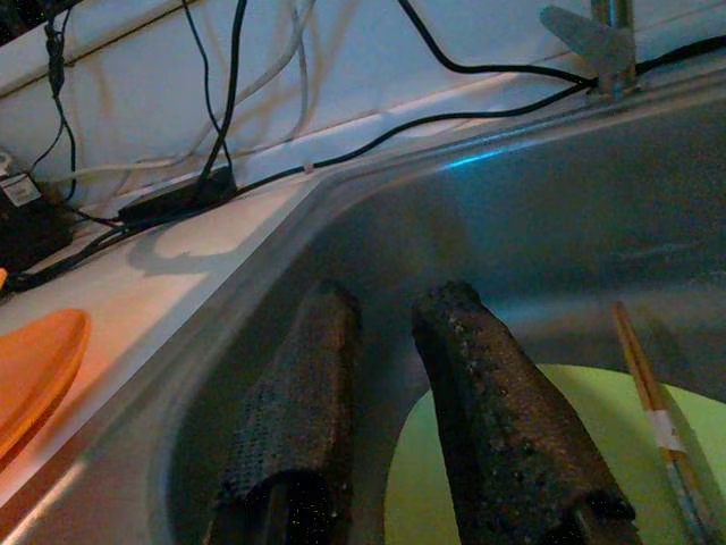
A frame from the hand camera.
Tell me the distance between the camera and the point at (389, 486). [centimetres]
Somewhere near 29.4 cm.
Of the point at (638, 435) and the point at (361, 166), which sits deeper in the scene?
Probably the point at (361, 166).
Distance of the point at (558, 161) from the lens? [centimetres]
Looks like 34.6 cm.
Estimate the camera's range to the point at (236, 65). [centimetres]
Roughly 39.6 cm from the viewpoint.
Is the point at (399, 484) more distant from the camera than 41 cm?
No
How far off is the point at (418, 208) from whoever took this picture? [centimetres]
37.8 cm, roughly.
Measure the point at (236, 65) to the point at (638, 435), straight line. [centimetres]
That's roughly 41.8 cm.
